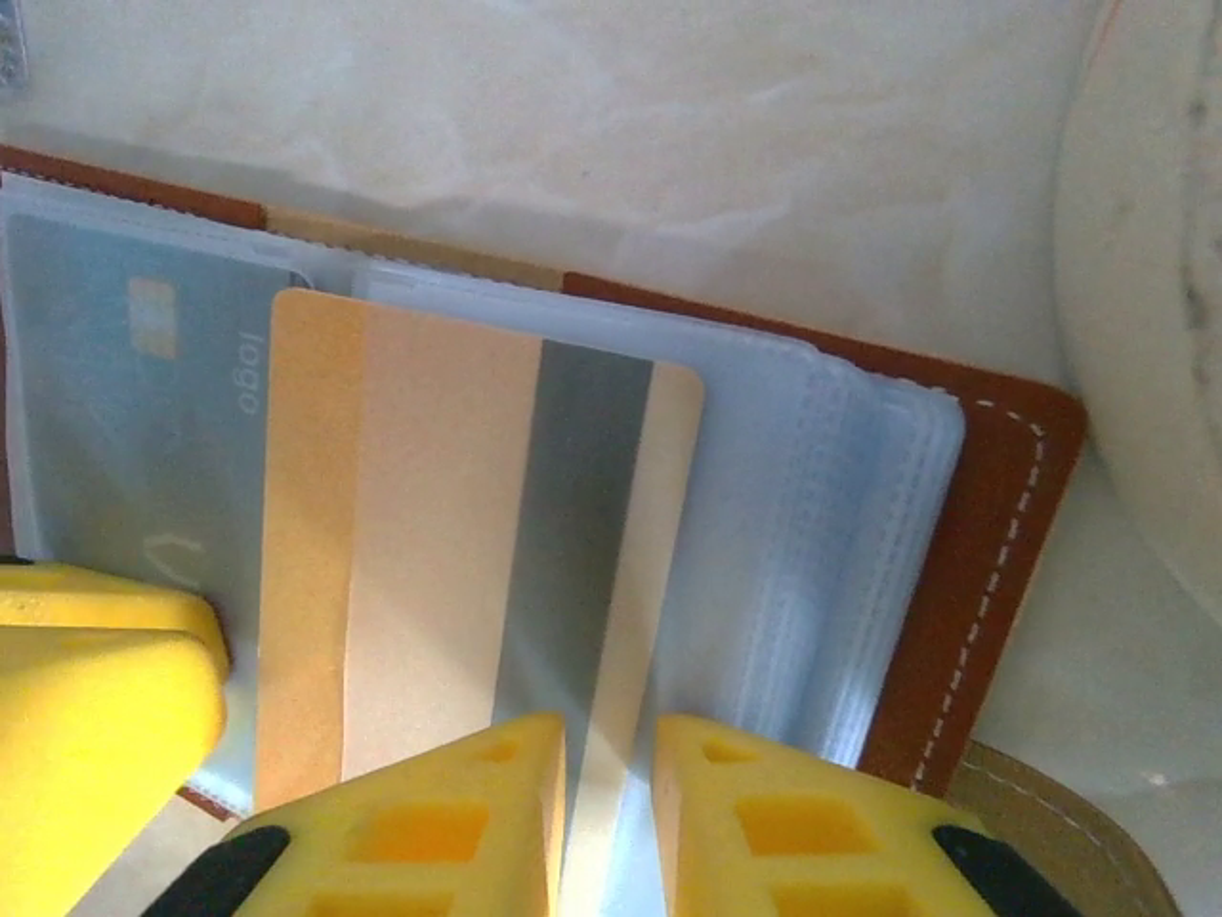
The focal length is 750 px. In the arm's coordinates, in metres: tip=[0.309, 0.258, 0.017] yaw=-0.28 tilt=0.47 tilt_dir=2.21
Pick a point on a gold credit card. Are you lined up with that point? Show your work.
Gold credit card: pixel (440, 554)
Going straight down, the gripper lands at: (616, 750)
Offset right in the image ≈ -0.022 m
Offset up in the image ≈ 0.025 m
Image right, in the arm's axes = (cos(yaw), sin(yaw)) = (cos(-0.28), sin(-0.28)) = (0.961, -0.276)
Image up, in the arm's axes = (-sin(yaw), cos(yaw)) = (0.276, 0.961)
Move = offset right * image right + offset up * image up = -0.022 * (0.961, -0.276) + 0.025 * (0.276, 0.961) = (-0.014, 0.030) m
Goal = tip + move = (0.309, 0.258) + (-0.014, 0.030) = (0.295, 0.288) m
Length of the move = sqrt((-0.014)^2 + 0.030^2) = 0.033 m
Lined up (within 0.02 m)? 0.033 >= 0.02, so no
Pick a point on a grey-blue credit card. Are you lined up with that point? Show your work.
Grey-blue credit card: pixel (115, 421)
Going straight down, the gripper lands at: (616, 750)
Offset right in the image ≈ -0.079 m
Offset up in the image ≈ 0.039 m
Image right, in the arm's axes = (cos(yaw), sin(yaw)) = (cos(-0.28), sin(-0.28)) = (0.961, -0.276)
Image up, in the arm's axes = (-sin(yaw), cos(yaw)) = (0.276, 0.961)
Move = offset right * image right + offset up * image up = -0.079 * (0.961, -0.276) + 0.039 * (0.276, 0.961) = (-0.065, 0.059) m
Goal = tip + move = (0.309, 0.258) + (-0.065, 0.059) = (0.244, 0.317) m
Length of the move = sqrt((-0.065)^2 + 0.059^2) = 0.088 m
Lined up (within 0.02 m)? 0.088 >= 0.02, so no
